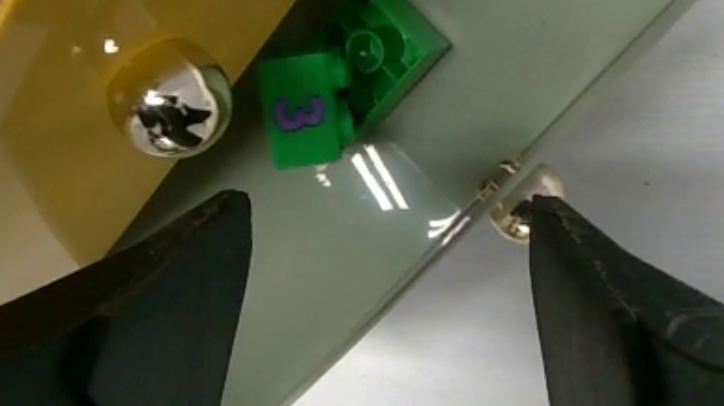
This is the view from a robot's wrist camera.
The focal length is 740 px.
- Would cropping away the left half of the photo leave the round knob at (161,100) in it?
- no
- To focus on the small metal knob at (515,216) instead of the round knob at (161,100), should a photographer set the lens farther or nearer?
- farther
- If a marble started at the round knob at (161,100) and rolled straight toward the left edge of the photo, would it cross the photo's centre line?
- no
